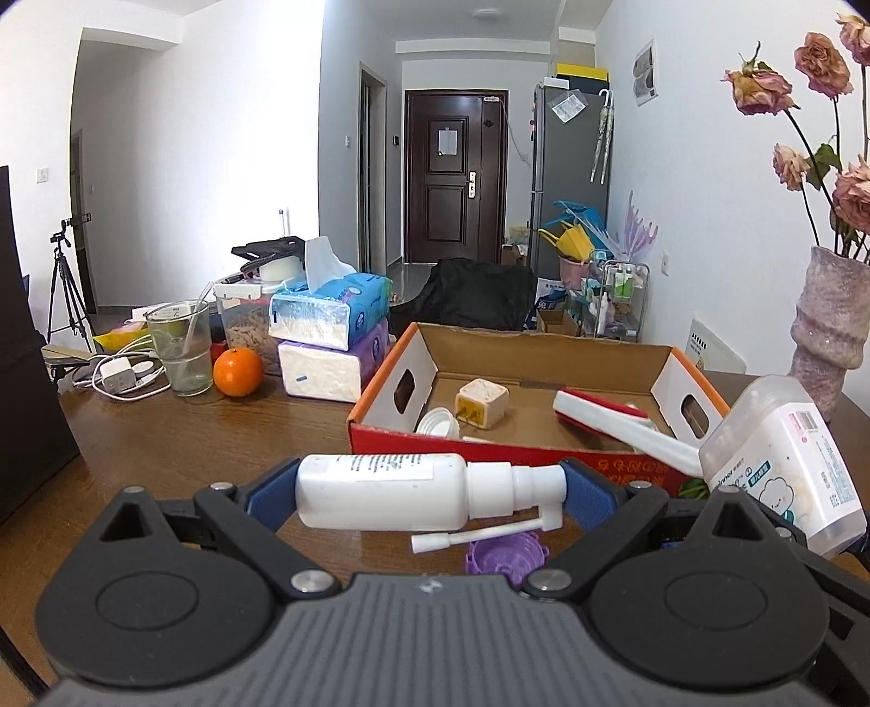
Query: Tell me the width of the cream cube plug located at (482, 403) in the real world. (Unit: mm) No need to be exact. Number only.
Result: 55
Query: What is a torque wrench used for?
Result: It is used to tighten a bolt or nut to a specific torque.
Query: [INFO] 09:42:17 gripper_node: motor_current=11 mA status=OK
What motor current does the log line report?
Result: The log reports a motor current of 11 mA.
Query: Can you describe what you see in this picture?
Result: A gripper holds a white bottle with a nozzle above a wooden table with an open cardboard box, tissue packs, an orange fruit and a vase of dried flowers, with a hallway and a dark door behind.
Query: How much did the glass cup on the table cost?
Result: I can't tell its price from a photo.
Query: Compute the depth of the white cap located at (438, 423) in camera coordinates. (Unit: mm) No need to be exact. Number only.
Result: 357
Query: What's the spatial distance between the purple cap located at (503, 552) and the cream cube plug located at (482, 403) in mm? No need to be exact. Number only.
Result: 167
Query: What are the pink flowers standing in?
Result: A tall, mottled vase
